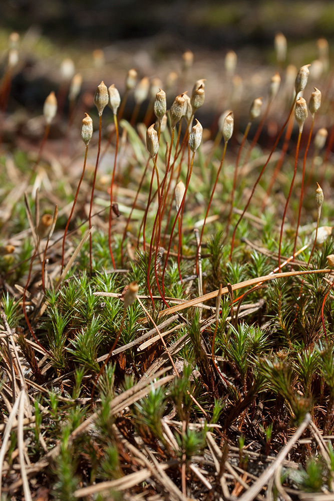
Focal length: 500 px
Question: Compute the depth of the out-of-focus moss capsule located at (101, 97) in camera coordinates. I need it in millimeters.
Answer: Its depth is about 90 millimeters.

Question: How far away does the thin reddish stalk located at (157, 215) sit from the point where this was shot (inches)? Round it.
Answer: Roughly 3 inches from the viewpoint.

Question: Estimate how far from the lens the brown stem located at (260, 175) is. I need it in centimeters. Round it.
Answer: It's about 9 centimeters away.

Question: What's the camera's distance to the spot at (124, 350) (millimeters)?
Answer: The spot at (124, 350) sits about 88 millimeters away.

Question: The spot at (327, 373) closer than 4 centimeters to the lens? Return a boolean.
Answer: false

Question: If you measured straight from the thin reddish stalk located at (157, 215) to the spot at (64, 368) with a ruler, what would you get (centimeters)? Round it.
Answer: 3 centimeters

